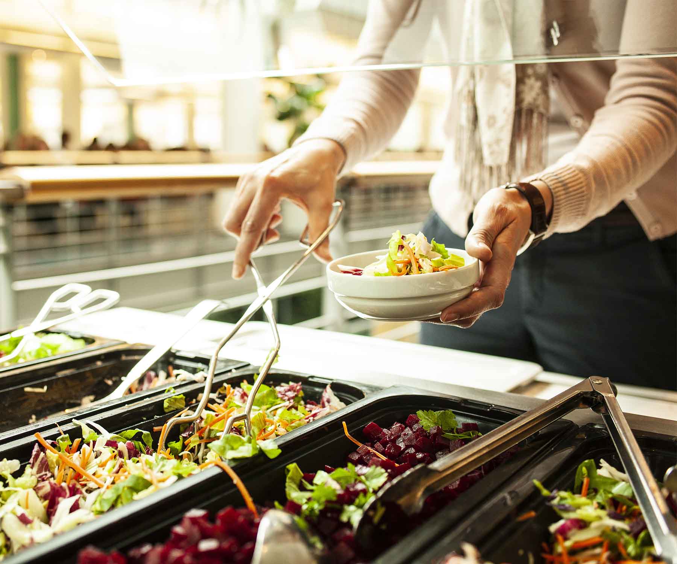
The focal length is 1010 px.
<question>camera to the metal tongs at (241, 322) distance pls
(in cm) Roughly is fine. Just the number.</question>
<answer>87</answer>
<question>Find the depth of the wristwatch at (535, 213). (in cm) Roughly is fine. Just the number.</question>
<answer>96</answer>
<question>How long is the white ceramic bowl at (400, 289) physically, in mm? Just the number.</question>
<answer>117</answer>
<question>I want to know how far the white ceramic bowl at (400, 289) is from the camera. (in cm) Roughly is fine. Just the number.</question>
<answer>82</answer>
